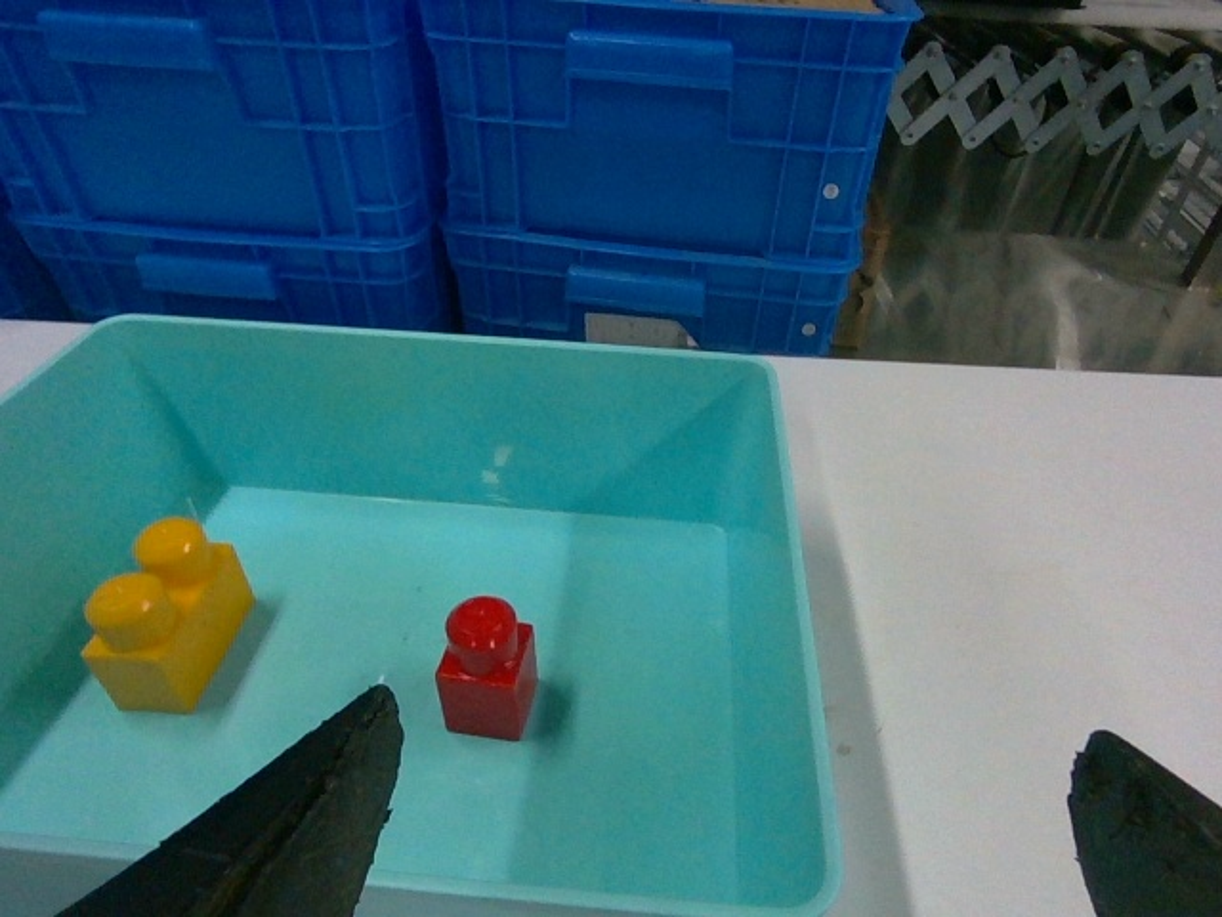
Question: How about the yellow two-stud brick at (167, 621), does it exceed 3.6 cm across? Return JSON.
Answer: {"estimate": true}

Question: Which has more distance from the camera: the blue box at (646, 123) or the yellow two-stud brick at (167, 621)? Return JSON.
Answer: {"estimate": "blue box"}

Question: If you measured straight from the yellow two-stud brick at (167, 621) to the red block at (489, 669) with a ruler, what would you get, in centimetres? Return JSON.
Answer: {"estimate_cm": 12.6}

